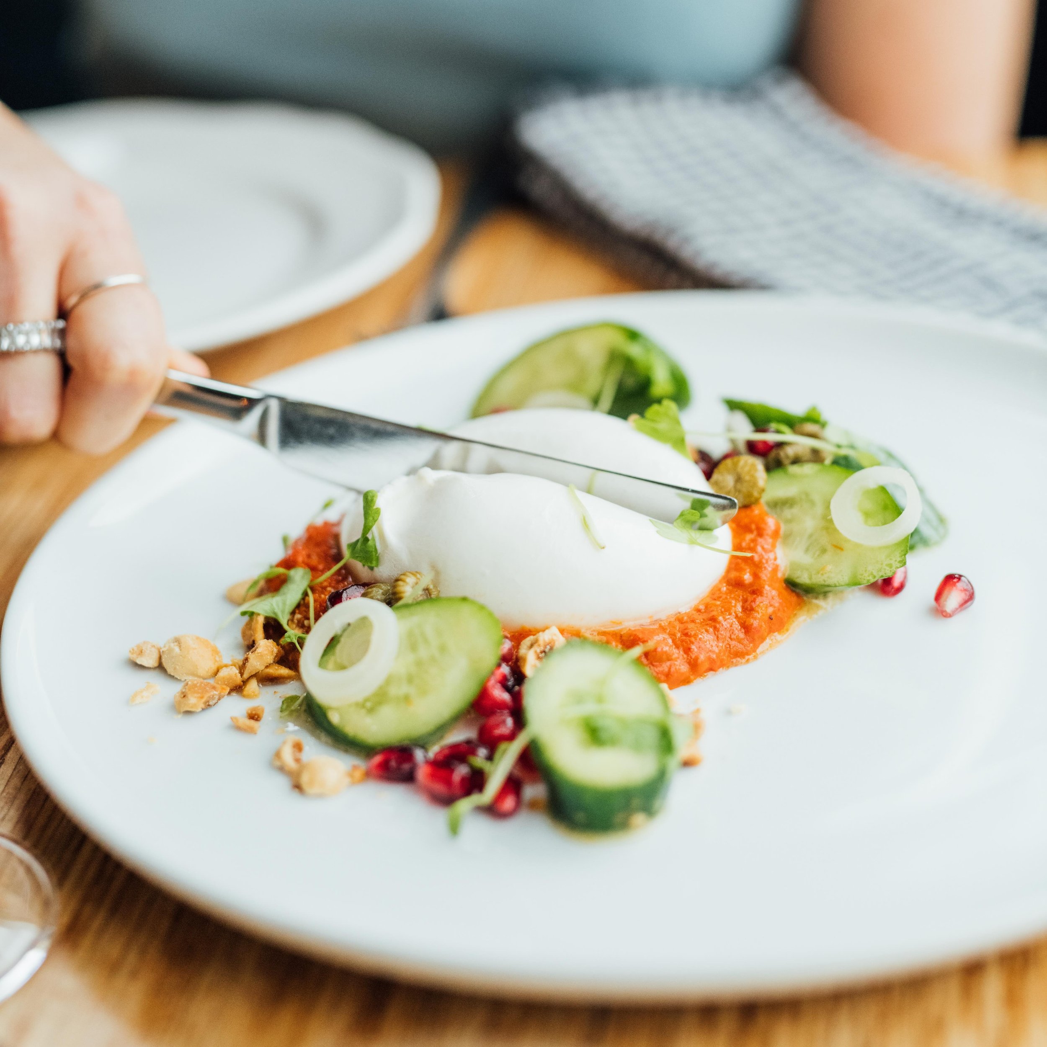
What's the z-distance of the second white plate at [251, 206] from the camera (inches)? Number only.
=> 24
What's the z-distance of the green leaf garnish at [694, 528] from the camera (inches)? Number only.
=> 14
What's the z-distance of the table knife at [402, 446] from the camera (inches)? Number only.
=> 15
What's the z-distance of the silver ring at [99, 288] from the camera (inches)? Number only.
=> 15
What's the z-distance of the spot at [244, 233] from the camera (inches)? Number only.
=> 23
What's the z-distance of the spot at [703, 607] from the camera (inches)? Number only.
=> 14
